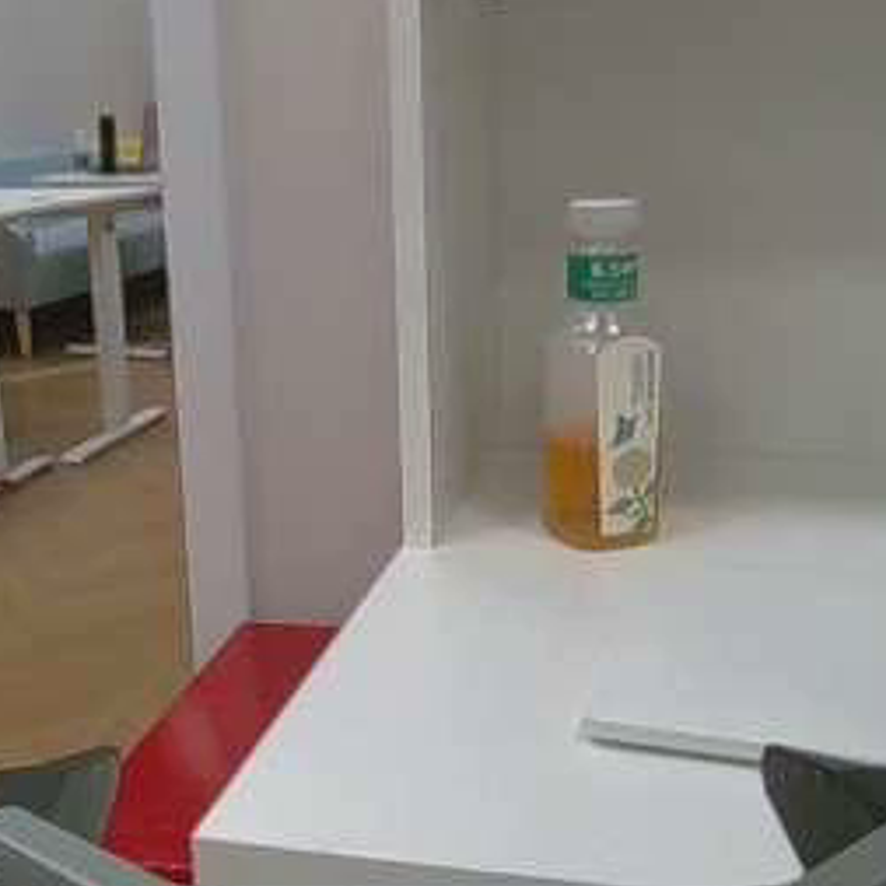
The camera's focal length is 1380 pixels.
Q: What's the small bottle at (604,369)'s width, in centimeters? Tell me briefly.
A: The span of the small bottle at (604,369) from edge to edge is 6.2 cm.
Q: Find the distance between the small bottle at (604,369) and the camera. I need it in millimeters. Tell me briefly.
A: In camera coordinates, the small bottle at (604,369) has a depth of 730 mm.
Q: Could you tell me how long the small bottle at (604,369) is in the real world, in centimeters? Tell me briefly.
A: The longest visible dimension of the small bottle at (604,369) is 18.6 cm.
